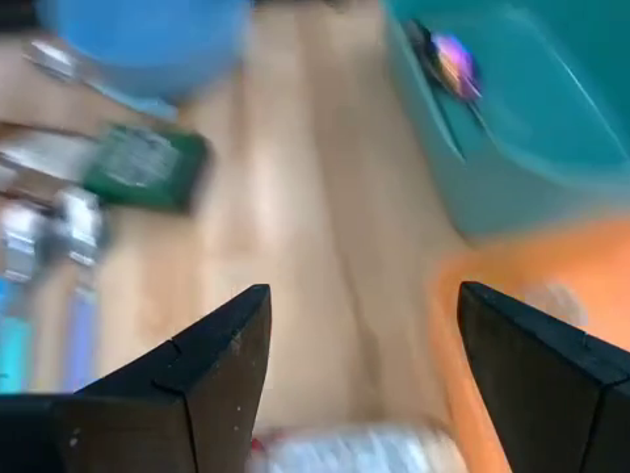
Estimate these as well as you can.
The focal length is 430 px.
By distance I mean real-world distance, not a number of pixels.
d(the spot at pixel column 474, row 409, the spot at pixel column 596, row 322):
10.0 centimetres
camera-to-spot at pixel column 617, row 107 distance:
33.2 centimetres
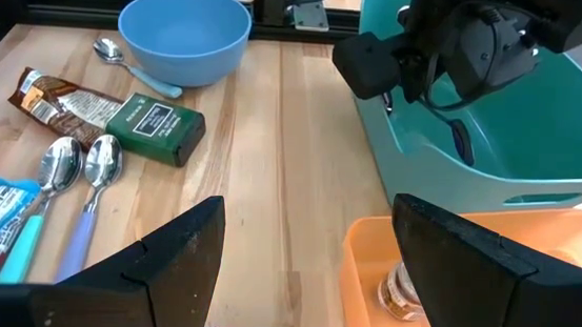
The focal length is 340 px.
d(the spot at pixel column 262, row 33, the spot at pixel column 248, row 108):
15.0 centimetres
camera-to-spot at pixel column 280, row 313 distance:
27.4 centimetres
